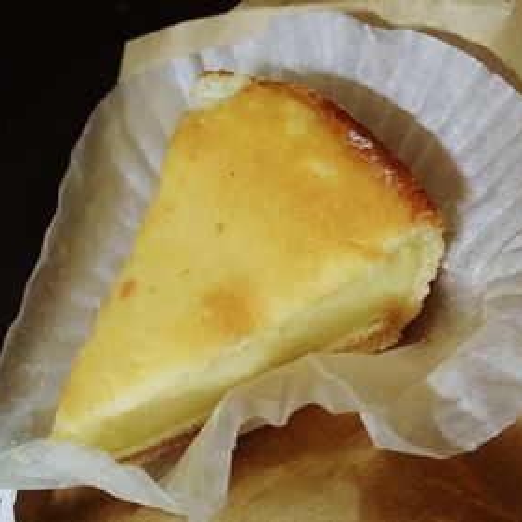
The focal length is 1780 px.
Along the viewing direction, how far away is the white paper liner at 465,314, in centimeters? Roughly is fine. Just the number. 47
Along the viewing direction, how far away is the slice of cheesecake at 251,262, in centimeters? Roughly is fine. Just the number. 46
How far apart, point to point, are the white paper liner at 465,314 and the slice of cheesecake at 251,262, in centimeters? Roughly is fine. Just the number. 6
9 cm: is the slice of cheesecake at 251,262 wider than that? nope
